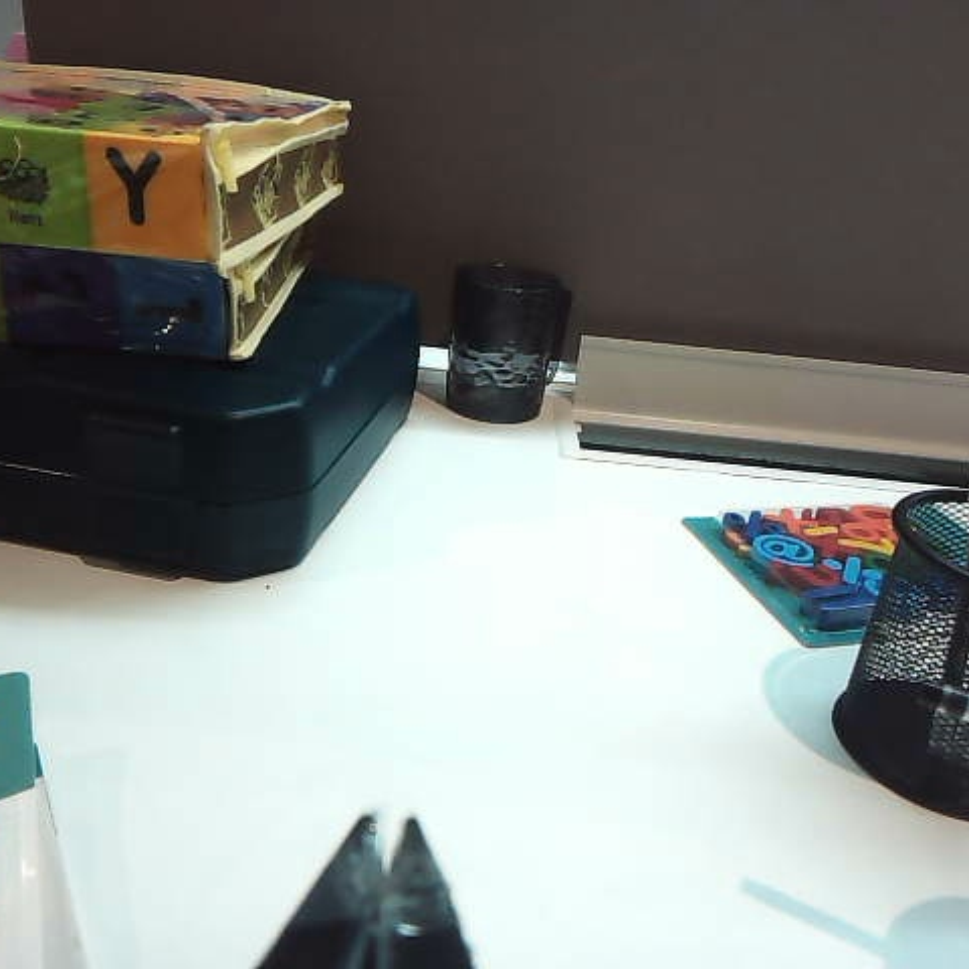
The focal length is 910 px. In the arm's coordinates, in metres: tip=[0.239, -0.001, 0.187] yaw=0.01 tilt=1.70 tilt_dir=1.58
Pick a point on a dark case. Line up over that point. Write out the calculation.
Dark case: at (118, 424)
Where the gripper would land: below the image
Offset right in the image: about -0.147 m
Offset up in the image: about 0.314 m
Image right, in the arm's axes = (cos(yaw), sin(yaw)) = (cos(0.01), sin(0.01)) = (1.000, 0.010)
Image up, in the arm's axes = (-sin(yaw), cos(yaw)) = (-0.010, 1.000)
Move = offset right * image right + offset up * image up = -0.147 * (1.000, 0.010) + 0.314 * (-0.010, 1.000) = (-0.150, 0.313) m
New position = tip + move = (0.239, -0.001) + (-0.150, 0.313) = (0.089, 0.312) m
Length of the move = sqrt((-0.150)^2 + 0.313^2) = 0.347 m
Already lined up (within 0.02 m)? 0.347 >= 0.02, so no
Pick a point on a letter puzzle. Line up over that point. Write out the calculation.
Letter puzzle: at (812, 568)
Where the gripper would land: below the image
Offset right in the image: about 0.196 m
Offset up in the image: about 0.363 m
Image right, in the arm's axes = (cos(yaw), sin(yaw)) = (cos(0.01), sin(0.01)) = (1.000, 0.010)
Image up, in the arm's axes = (-sin(yaw), cos(yaw)) = (-0.010, 1.000)
Move = offset right * image right + offset up * image up = 0.196 * (1.000, 0.010) + 0.363 * (-0.010, 1.000) = (0.192, 0.365) m
New position = tip + move = (0.239, -0.001) + (0.192, 0.365) = (0.431, 0.364) m
Length of the move = sqrt(0.192^2 + 0.365^2) = 0.412 m
Already lined up (within 0.02 m)? 0.412 >= 0.02, so no
